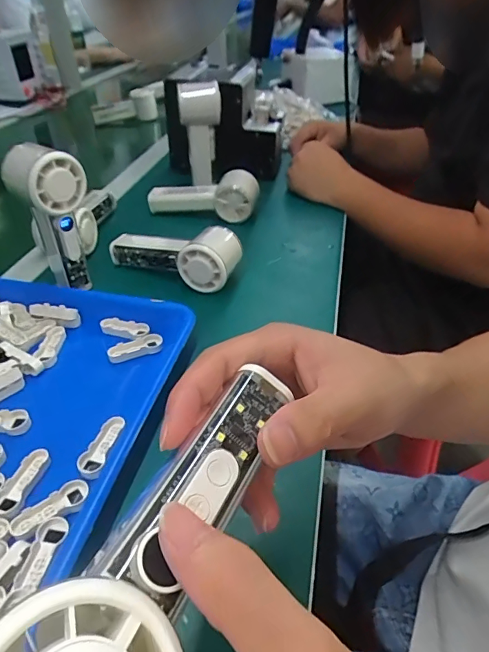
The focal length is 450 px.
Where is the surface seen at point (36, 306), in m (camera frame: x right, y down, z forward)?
(-0.209, -0.020, 0.449)

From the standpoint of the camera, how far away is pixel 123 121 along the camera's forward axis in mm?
1062

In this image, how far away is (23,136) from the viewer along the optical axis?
46.48 inches

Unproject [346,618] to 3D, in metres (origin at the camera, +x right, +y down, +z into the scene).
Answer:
(0.107, 0.309, 0.472)

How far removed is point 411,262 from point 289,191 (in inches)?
8.85

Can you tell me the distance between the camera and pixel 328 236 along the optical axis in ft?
1.99

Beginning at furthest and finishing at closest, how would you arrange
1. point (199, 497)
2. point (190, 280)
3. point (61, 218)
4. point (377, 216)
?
point (377, 216), point (190, 280), point (61, 218), point (199, 497)

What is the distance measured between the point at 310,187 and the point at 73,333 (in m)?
0.42

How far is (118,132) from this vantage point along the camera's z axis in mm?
1099

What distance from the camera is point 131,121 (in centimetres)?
108.1

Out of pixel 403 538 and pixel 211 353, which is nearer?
pixel 211 353

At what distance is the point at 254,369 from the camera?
0.19 m

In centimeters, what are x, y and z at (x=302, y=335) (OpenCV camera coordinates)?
(2.8, 0.5, 21.9)

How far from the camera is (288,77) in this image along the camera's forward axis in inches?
47.97

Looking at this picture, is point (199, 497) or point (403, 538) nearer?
point (199, 497)

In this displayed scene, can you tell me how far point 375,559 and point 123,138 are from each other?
1.07m

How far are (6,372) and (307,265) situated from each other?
1.175 ft

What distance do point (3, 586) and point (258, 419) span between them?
0.627ft

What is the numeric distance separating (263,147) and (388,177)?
11.98 inches

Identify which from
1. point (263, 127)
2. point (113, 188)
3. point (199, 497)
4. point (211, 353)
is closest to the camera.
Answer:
point (199, 497)

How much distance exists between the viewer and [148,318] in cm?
43.9

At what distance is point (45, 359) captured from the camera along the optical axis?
15.97 inches

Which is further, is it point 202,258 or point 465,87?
point 465,87
